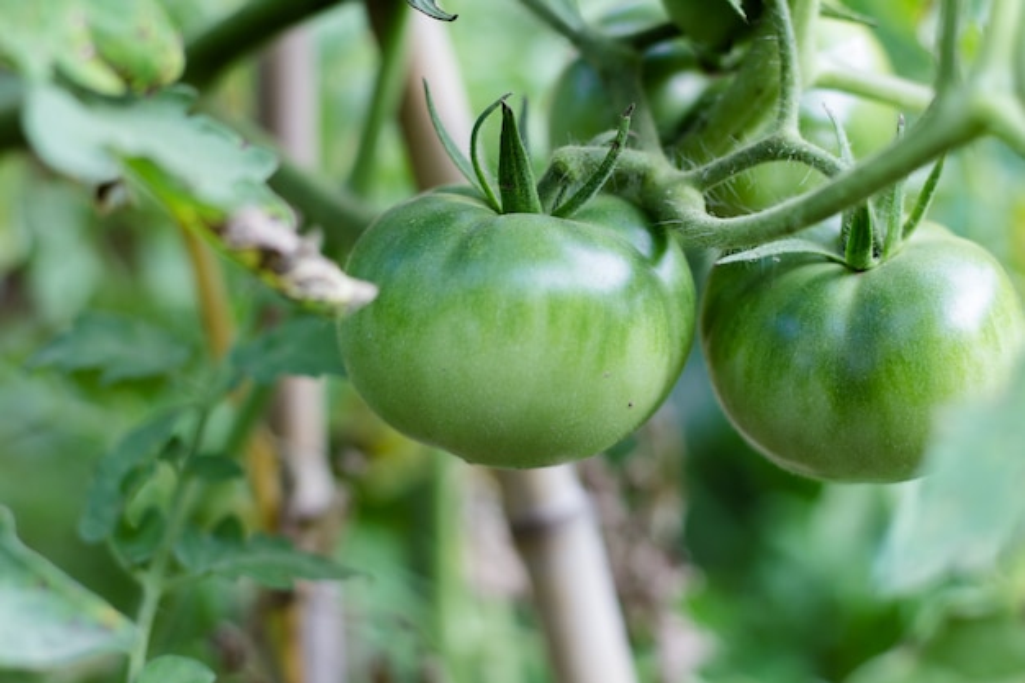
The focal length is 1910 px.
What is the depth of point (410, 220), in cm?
41.1
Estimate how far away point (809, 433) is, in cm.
41.4
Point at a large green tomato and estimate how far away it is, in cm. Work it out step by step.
Pixel: (516, 328)
Edges: (339, 328), (693, 325)
Apparent span = sqrt((693 - 339)^2 + (328 - 325)^2) = 354 px
Physical span ≈ 7.3 cm
Depth = focal length * physical span / apparent span = 1910 * 7.3 / 354 = 39.4 cm
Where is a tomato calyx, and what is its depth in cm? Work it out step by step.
Pixel: (523, 171)
Edges: (442, 144), (603, 185)
Apparent span = sqrt((603 - 442)^2 + (185 - 144)^2) = 166 px
Physical span ≈ 3.6 cm
Depth = focal length * physical span / apparent span = 1910 * 3.6 / 166 = 41.4 cm
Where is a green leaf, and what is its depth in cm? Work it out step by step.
Pixel: (153, 140)
Edges: (25, 110), (287, 208)
Apparent span = sqrt((287 - 25)^2 + (208 - 110)^2) = 280 px
Physical span ≈ 5.1 cm
Depth = focal length * physical span / apparent span = 1910 * 5.1 / 280 = 34.8 cm
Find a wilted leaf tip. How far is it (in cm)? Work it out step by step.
Pixel: (295, 262)
Edges: (228, 220), (364, 305)
Apparent span = sqrt((364 - 228)^2 + (305 - 220)^2) = 160 px
Physical span ≈ 2.9 cm
Depth = focal length * physical span / apparent span = 1910 * 2.9 / 160 = 34.6 cm
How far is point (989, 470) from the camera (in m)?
0.31
